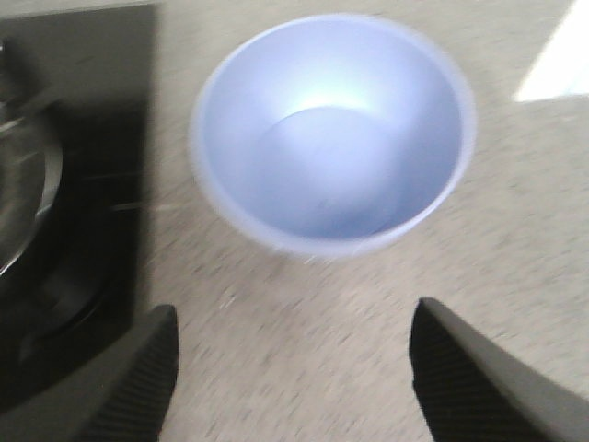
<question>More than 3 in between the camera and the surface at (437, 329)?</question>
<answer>Yes</answer>
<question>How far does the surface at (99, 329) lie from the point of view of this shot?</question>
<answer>About 10.7 in</answer>
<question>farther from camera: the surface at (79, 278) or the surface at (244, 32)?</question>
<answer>The surface at (244, 32)</answer>
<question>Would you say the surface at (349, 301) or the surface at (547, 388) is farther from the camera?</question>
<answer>The surface at (349, 301)</answer>
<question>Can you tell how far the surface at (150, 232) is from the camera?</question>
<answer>About 11.9 in</answer>
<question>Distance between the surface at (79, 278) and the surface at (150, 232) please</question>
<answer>About 2.0 in</answer>
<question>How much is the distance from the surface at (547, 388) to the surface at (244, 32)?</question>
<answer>About 14.3 in</answer>
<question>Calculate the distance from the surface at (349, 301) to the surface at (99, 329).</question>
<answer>About 5.9 in</answer>
